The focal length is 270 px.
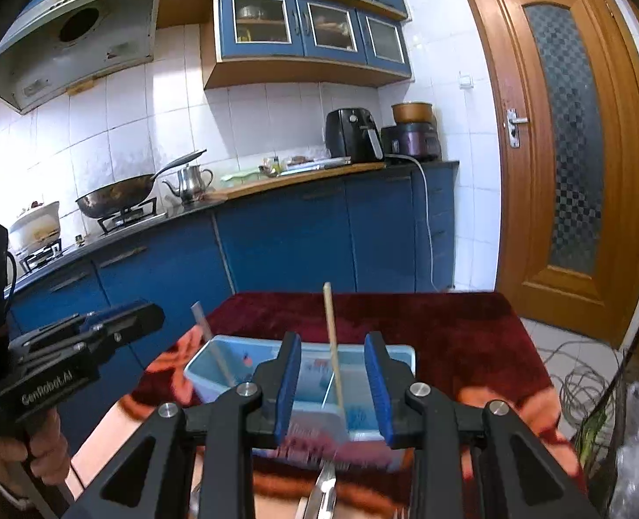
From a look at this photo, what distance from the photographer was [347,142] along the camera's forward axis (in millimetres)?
1115

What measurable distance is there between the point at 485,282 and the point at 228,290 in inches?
53.77

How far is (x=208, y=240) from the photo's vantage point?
71.2 centimetres

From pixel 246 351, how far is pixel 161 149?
3.676 feet

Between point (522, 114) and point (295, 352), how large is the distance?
131.4 cm

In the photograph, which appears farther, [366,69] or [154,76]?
[366,69]

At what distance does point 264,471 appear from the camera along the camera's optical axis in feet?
0.639

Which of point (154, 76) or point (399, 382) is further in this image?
point (154, 76)

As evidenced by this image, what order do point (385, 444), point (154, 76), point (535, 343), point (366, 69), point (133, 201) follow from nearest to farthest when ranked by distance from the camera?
point (385, 444) < point (133, 201) < point (154, 76) < point (535, 343) < point (366, 69)

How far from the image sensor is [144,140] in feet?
2.991

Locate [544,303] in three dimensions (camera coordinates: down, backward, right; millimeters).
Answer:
(203, -966, 1106)

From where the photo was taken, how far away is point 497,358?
27.2cm

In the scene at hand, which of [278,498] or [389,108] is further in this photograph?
[389,108]

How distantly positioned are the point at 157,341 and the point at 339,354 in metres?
0.708

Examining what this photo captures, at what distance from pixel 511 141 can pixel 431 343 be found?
1105mm

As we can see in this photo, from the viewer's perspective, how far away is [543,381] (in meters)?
0.210

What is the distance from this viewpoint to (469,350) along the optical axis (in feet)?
0.992

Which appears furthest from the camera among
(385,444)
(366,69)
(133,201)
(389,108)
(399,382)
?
(389,108)

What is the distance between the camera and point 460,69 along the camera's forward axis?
999 millimetres

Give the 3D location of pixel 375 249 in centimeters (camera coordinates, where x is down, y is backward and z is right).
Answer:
(-4.3, -107.7, 22.7)

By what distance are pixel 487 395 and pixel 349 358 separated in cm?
17.5

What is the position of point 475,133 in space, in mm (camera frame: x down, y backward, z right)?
(-663, -1104, 795)

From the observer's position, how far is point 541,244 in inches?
36.67
